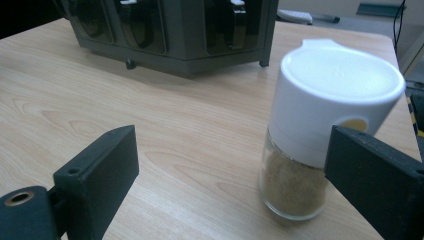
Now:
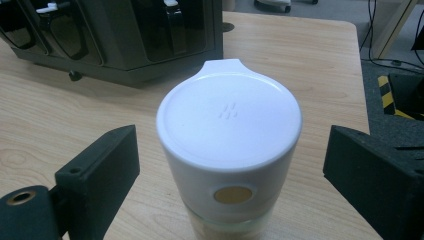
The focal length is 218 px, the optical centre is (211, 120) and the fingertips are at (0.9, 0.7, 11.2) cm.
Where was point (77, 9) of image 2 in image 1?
[155, 2]
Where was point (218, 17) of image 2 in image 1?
[271, 19]
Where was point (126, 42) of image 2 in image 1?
[191, 34]
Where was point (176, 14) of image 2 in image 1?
[241, 13]
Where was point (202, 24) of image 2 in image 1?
[258, 25]
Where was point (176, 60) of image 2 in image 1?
[230, 55]
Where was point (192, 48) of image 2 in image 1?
[247, 45]
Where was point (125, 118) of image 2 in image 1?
[181, 103]
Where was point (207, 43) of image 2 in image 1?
[258, 42]
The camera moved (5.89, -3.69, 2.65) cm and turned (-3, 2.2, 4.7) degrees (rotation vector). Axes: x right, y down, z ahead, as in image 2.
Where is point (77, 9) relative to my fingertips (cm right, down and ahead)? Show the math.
In image 1: (155, 2)
Lens distortion: small
With the camera's turn undone = (155, 2) rotated by (3, -2.2, -4.7) degrees = (134, -9)
Shift in x = 134 − 77 = 57 px
Pixels from centre = 134 − 211 = -77 px
Depth = (focal length × move right − pixels from centre × move ahead) / shift = (218 × 5.89 − (-77) × 2.65) / 57 = (1284.02 − (-204.05)) / 57 = 1488.07 / 57 = 26.1 cm
Right of the camera ≈ -16.3 cm
Down from the camera ≈ -13.4 cm
From the fingertips = (right, down, depth) − fingertips = (-16.3, -13.4, 26.1) − (0.9, 0.7, 11.2) = (-17.2, -14.1, 14.9) cm
Would the fingertips close on that exact spot? no
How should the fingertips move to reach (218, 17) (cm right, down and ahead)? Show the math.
In image 1: (271, 19)
Lens distortion: small
With the camera's turn undone = (271, 19) rotated by (3, -2.2, -4.7) degrees = (255, 1)
Shift in x = 255 − 218 = 37 px
Pixels from centre = 255 − 211 = 44 px
Depth = (focal length × move right − pixels from centre × move ahead) / shift = (218 × 5.89 − 44 × 2.65) / 37 = (1284.02 − 116.6) / 37 = 1167.42 / 37 = 31.6 cm
Right of the camera = (x − centre x) × depth / focal length = (218 − 211) × 31.6 / 218 = 1.0 cm
Down from the camera = (y − centre y) × depth / focal length = (17 − 120) × 31.6 / 218 = -14.9 cm
From the fingertips = (right, down, depth) − fingertips = (1.0, -14.9, 31.6) − (0.9, 0.7, 11.2) = (0.1, -15.6, 20.4) cm
Would the fingertips close on that exact spot? no
